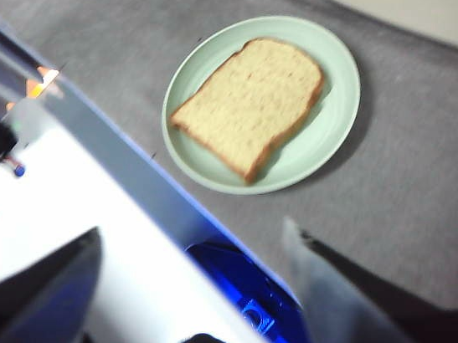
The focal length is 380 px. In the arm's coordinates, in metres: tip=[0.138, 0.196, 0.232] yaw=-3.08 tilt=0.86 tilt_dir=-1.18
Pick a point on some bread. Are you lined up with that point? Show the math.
Bread: pixel (255, 100)
Going straight down, the gripper lands at: (284, 296)
Offset right in the image ≈ -0.009 m
Offset up in the image ≈ 0.183 m
Image right, in the arm's axes = (cos(yaw), sin(yaw)) = (cos(-3.08), sin(-3.08)) = (-0.998, -0.062)
Image up, in the arm's axes = (-sin(yaw), cos(yaw)) = (0.062, -0.998)
Move = offset right × image right + offset up × image up = -0.009 × (-0.998, -0.062) + 0.183 × (0.062, -0.998) = (0.020, -0.182) m
New position = tip + move = (0.138, 0.196) + (0.020, -0.182) = (0.158, 0.014) m
Distance to move = √(0.020² + (-0.182)²) = 0.183 m
Lined up (within 0.02 m)? 0.183 ≥ 0.02, so no
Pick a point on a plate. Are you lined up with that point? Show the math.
Plate: pixel (330, 120)
Going straight down, the gripper lands at: (284, 296)
Offset right in the image ≈ 0.058 m
Offset up in the image ≈ 0.159 m
Image right, in the arm's axes = (cos(yaw), sin(yaw)) = (cos(-3.08), sin(-3.08)) = (-0.998, -0.062)
Image up, in the arm's axes = (-sin(yaw), cos(yaw)) = (0.062, -0.998)
Move = offset right × image right + offset up × image up = 0.058 × (-0.998, -0.062) + 0.159 × (0.062, -0.998) = (-0.048, -0.162) m
New position = tip + move = (0.138, 0.196) + (-0.048, -0.162) = (0.090, 0.034) m
Distance to move = √((-0.048)² + (-0.162)²) = 0.169 m
Lined up (within 0.02 m)? 0.169 ≥ 0.02, so no
